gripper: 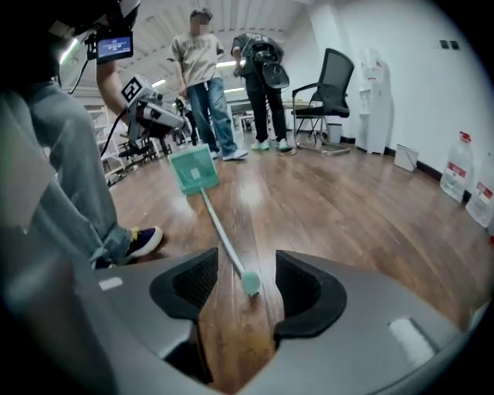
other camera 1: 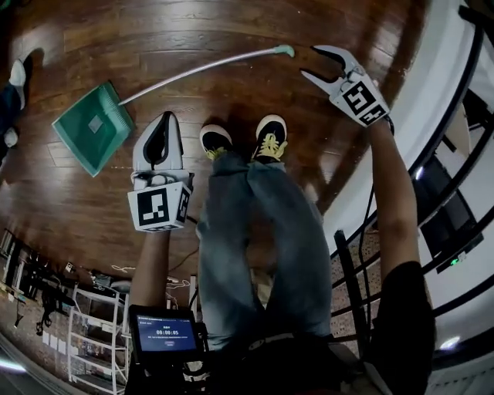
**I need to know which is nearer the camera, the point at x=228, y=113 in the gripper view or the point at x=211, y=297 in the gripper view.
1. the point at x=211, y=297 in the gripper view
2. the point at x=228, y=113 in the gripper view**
1.

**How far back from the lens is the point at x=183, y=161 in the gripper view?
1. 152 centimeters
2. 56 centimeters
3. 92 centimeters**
2.

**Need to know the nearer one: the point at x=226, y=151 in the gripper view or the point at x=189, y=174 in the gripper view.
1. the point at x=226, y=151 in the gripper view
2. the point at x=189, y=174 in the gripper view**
2.

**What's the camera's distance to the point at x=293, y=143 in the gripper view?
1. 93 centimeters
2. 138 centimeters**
2.

